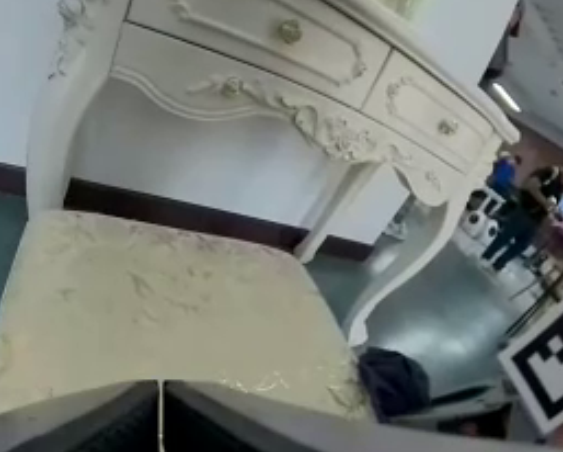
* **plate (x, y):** Not in the image
* **ornate white dressing table (x, y):** 274,47
